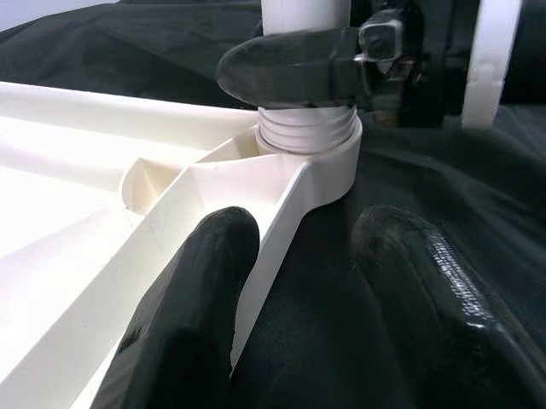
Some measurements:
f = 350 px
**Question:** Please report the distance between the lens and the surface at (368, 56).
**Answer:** The surface at (368, 56) sits about 9.4 centimetres away.

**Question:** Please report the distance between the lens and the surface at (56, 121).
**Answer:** The surface at (56, 121) sits about 19.6 centimetres away.

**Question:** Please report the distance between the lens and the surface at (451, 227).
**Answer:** The surface at (451, 227) sits about 14.2 centimetres away.

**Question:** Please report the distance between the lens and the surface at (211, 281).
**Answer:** The surface at (211, 281) sits about 6.5 centimetres away.

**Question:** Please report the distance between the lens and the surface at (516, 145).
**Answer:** The surface at (516, 145) sits about 17.0 centimetres away.

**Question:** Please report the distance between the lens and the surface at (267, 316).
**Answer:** The surface at (267, 316) sits about 11.8 centimetres away.

